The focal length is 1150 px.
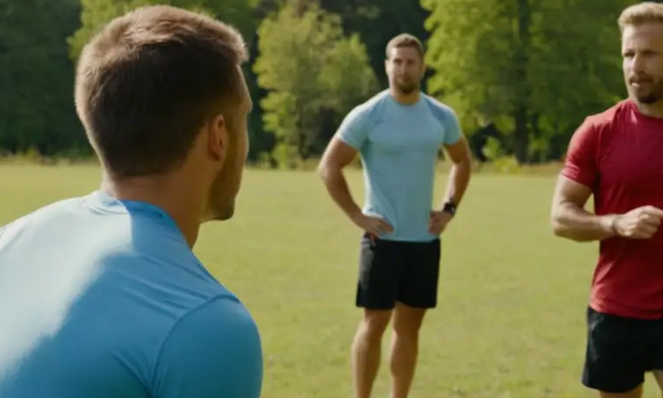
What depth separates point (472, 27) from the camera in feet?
179

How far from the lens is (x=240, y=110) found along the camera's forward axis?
2419 mm

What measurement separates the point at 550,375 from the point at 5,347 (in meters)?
8.01

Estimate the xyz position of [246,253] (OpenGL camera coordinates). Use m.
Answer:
(-1.29, -0.82, -17.49)

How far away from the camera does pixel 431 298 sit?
25.4 feet

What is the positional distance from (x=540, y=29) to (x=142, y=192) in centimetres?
5501

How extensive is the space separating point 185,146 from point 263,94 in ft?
239

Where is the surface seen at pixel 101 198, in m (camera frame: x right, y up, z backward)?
(-0.47, 0.00, -2.34)

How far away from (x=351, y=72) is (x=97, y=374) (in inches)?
2261

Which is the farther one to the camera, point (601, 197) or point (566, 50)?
point (566, 50)

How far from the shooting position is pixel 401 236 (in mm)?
7782

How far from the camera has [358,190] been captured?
96.3ft

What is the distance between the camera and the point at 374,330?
25.5 feet

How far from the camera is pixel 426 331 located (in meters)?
11.6

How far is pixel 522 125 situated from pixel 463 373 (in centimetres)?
4690

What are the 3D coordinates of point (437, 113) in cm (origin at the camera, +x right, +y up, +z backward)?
(74, 59, -803)

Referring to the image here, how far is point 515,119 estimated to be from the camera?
185 ft

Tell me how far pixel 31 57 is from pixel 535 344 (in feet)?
197

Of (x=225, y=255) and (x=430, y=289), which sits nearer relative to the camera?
(x=430, y=289)

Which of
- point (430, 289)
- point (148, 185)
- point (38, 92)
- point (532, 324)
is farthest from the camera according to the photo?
point (38, 92)

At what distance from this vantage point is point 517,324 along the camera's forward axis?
1200 centimetres

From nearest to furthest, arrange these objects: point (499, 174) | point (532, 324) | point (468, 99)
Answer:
point (532, 324)
point (499, 174)
point (468, 99)
